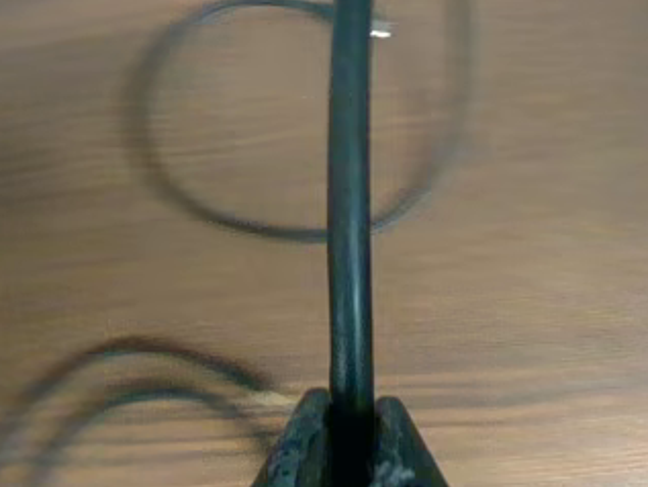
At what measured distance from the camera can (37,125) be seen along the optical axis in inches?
17.39

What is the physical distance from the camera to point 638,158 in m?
0.38

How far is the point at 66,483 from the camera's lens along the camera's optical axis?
1.269 feet

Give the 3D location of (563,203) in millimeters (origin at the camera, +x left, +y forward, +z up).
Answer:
(-139, 376, 23)

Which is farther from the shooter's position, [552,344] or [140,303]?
[140,303]

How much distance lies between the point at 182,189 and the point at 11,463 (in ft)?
0.60

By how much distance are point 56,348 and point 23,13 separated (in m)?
0.24

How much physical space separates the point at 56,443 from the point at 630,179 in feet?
1.19

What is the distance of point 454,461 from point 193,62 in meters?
0.29

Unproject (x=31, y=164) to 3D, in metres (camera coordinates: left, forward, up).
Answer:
(0.189, 0.436, 0.052)

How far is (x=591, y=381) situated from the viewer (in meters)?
0.35

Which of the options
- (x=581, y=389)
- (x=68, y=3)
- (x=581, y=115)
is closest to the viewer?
(x=581, y=389)

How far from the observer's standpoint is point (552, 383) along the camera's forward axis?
0.36m

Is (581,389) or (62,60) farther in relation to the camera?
(62,60)

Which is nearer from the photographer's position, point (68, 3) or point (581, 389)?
point (581, 389)

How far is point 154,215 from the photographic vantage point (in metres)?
0.41

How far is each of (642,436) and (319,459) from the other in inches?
12.84

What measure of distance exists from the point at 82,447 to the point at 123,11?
281 mm

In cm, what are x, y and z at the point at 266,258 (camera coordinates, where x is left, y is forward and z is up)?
(3.3, 39.7, -0.8)

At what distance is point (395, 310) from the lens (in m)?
0.38

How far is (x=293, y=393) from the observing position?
0.38 m

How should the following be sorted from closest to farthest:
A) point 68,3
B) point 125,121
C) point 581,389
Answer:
point 581,389, point 125,121, point 68,3

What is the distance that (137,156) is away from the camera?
42.5 cm
